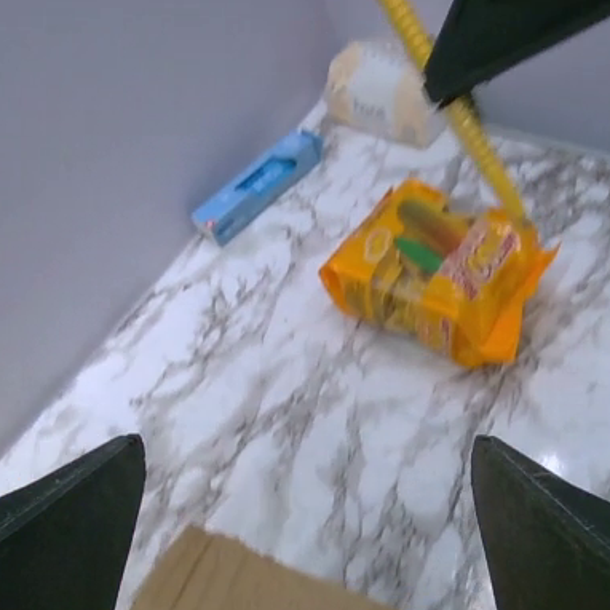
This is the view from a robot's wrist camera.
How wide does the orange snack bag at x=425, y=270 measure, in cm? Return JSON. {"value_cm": 11.4}
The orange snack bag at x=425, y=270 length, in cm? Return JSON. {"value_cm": 16.1}
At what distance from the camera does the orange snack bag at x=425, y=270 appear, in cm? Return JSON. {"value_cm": 51.6}
